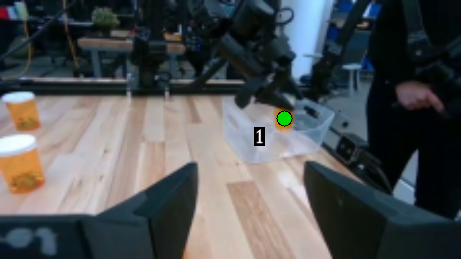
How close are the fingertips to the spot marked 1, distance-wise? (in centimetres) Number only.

38.5

